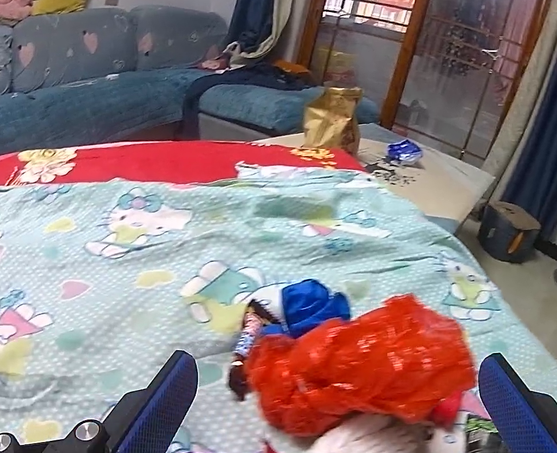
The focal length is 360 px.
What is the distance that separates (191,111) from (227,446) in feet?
6.694

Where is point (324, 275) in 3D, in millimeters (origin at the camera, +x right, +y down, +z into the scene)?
(43, 46, 329)

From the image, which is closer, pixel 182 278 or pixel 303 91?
pixel 182 278

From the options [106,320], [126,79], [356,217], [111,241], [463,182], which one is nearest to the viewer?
[106,320]

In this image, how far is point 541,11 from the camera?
1.402 m

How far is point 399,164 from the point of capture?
1217mm

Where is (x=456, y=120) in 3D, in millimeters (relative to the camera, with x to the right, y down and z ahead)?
(1186, -759, 2143)

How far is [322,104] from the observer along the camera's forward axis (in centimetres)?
100.6

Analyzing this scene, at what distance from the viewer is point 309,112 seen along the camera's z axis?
1040mm

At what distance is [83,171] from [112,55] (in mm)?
2148

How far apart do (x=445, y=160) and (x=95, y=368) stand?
1.562 m

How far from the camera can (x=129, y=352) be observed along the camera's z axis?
222 millimetres

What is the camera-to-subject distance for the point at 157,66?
7.891ft

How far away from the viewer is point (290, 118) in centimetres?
168.5

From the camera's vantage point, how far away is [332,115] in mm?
1012

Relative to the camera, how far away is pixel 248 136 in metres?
1.762

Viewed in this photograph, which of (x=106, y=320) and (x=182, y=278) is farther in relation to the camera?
(x=182, y=278)

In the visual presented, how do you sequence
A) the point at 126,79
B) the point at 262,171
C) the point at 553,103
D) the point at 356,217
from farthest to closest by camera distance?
the point at 126,79 → the point at 553,103 → the point at 262,171 → the point at 356,217

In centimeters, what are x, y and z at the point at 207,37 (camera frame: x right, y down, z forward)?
(-64.8, -157.6, 264.5)

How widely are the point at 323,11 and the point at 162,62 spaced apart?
1296 mm

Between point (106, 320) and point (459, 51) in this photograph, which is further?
point (459, 51)

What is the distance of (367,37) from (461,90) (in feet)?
2.647

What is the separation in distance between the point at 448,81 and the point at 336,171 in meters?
2.070
